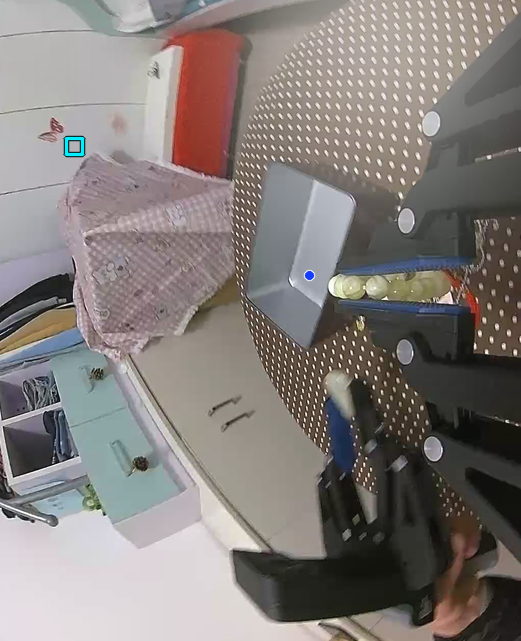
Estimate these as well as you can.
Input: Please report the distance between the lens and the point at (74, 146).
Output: Approx. 1.132 m
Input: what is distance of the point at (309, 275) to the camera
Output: Approx. 0.325 m
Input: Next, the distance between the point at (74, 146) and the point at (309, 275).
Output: Approx. 1.459 m
